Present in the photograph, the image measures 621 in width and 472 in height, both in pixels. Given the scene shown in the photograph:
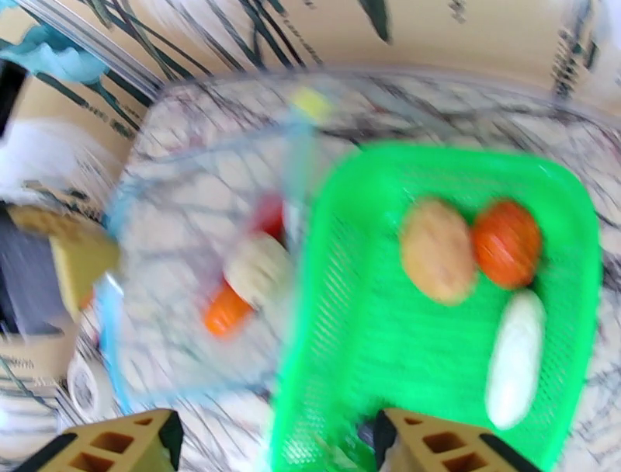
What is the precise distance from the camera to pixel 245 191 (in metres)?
0.425

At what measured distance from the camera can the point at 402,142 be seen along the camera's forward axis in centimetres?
34.4

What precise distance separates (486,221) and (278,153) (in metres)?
0.267

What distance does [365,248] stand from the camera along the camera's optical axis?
1.062 feet

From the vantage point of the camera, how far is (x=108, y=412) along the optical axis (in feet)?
1.440

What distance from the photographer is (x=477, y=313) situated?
0.278 meters

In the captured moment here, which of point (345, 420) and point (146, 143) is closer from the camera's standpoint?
point (345, 420)

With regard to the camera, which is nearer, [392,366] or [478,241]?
[478,241]

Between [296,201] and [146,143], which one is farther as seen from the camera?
[146,143]

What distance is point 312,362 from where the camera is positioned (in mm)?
275

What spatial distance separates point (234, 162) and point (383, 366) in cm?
32.1

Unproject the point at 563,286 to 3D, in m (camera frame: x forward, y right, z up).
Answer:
(0.235, 0.280, -0.046)

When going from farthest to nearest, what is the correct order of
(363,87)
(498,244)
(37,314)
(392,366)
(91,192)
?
(91,192)
(363,87)
(392,366)
(498,244)
(37,314)

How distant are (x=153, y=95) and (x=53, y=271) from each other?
594mm

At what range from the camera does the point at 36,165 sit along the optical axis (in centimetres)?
41.8

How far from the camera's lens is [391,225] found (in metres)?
0.334

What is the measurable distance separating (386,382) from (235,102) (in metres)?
0.433

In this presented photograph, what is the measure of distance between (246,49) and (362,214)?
33.5 cm

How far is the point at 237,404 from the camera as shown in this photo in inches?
14.89

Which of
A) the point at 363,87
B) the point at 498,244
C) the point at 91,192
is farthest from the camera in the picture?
the point at 91,192

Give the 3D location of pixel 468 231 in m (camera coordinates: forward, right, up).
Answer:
(0.260, 0.160, 0.008)

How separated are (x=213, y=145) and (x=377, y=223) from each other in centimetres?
27.4

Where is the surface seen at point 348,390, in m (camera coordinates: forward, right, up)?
(0.312, 0.062, -0.156)
